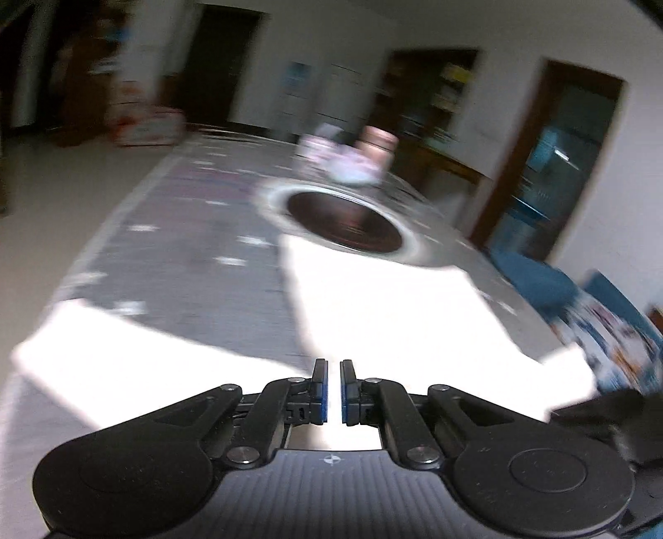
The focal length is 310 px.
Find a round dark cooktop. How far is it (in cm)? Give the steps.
Position in the image: (344, 221)
Endpoints: (287, 202), (402, 241)
Span in pixels = √((402 - 287)² + (241 - 202)²) = 121 px
True span ≈ 21.0 cm
Depth = focal length · true span / span in pixels = 310 · 21.0 / 121 = 53.8 cm
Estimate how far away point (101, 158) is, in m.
2.04
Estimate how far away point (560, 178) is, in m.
2.97
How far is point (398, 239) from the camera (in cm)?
53.5
